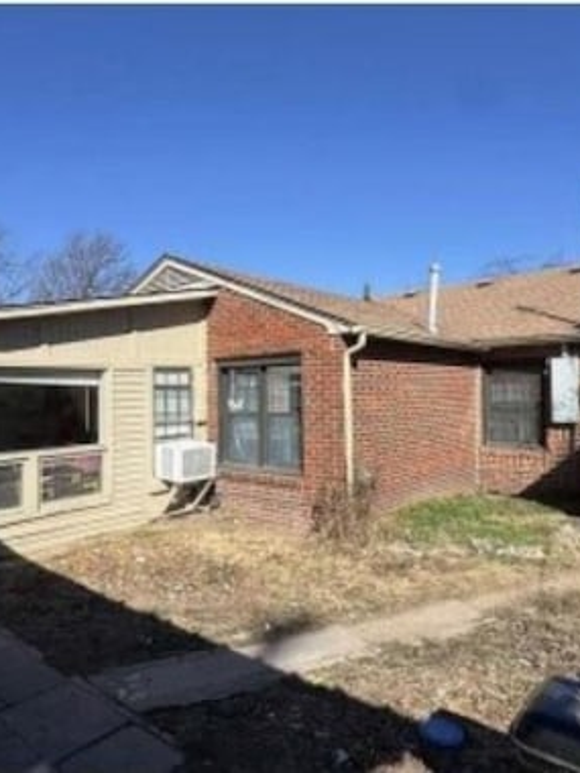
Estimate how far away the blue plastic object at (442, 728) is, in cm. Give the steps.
Edge pixels: (419, 731), (465, 731)
Real size ≈ 23.0 cm
Size in pixels = 465 - 419 = 46 px
Focal length ≈ 750 px
Depth = focal length · real size / size in pixels = 750 · 23.0 / 46 = 375.0 cm
